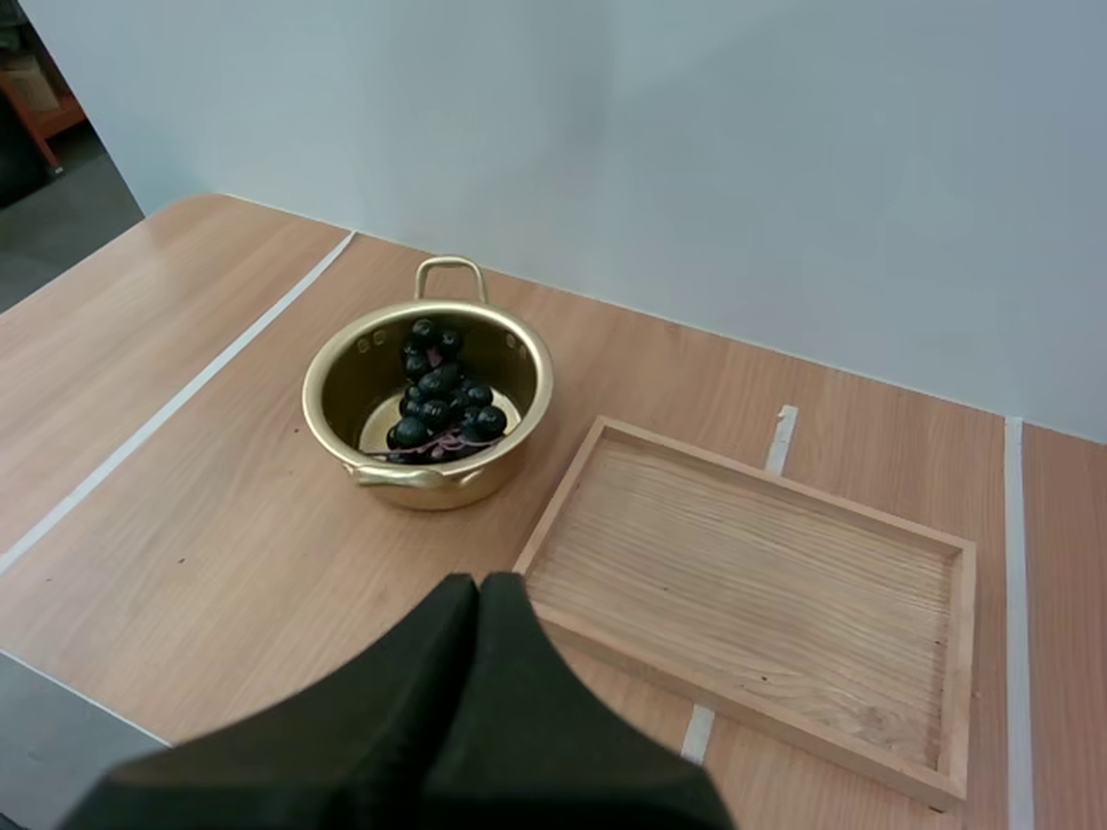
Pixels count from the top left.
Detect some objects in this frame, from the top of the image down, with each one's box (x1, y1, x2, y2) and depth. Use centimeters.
- gold metal pot: [303, 256, 554, 510], 49.3 cm
- black grape bunch: [382, 318, 507, 465], 43.3 cm
- wooden tray: [515, 418, 976, 809], 40.5 cm

